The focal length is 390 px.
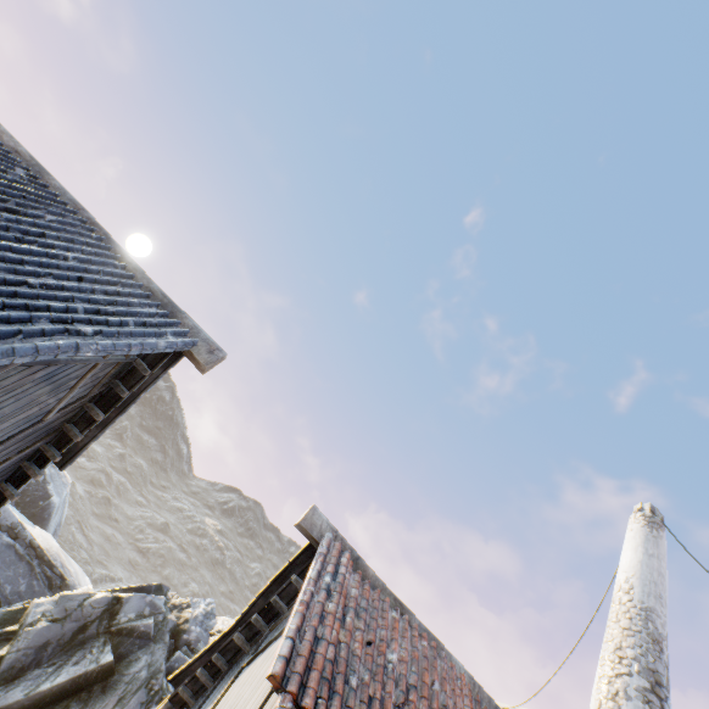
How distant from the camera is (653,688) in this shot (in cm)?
673

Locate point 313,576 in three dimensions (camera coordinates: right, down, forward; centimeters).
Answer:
(-50, 272, 483)

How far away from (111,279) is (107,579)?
47.2 meters

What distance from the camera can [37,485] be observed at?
68.8 feet

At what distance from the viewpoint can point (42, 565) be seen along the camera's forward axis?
12640 mm

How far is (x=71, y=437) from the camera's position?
5660mm

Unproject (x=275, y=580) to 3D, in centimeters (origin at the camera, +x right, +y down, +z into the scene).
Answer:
(-118, 340, 595)

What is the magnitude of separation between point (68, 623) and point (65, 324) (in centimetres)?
1000

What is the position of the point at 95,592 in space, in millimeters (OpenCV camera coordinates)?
(-6903, 6352, 10638)

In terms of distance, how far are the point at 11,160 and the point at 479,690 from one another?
10.2 meters

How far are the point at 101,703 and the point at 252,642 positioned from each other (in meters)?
5.83

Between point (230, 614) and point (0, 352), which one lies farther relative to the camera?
point (230, 614)

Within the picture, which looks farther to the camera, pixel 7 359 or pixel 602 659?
pixel 602 659

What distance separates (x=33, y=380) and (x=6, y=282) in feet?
3.83

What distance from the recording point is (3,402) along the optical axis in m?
4.21

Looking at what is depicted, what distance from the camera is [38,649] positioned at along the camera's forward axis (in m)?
9.21

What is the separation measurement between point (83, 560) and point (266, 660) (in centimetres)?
4292

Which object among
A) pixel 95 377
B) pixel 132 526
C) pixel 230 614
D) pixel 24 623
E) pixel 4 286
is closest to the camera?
pixel 4 286

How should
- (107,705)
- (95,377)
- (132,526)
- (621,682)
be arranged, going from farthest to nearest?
1. (132,526)
2. (107,705)
3. (621,682)
4. (95,377)

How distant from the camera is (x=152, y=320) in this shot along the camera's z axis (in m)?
5.06

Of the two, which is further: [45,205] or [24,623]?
[24,623]

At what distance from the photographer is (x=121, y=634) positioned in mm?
10137

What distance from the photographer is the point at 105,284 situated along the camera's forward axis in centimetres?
499
